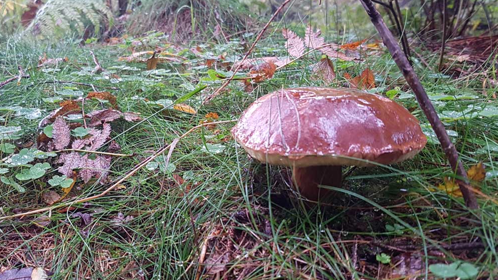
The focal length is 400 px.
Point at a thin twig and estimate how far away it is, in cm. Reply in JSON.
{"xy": [93, 197], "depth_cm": 30.4}
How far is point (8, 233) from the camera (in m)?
0.286
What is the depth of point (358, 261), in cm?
23.4
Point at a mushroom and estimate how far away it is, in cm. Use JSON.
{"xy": [327, 134], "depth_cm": 22.3}
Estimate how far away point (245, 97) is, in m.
0.401
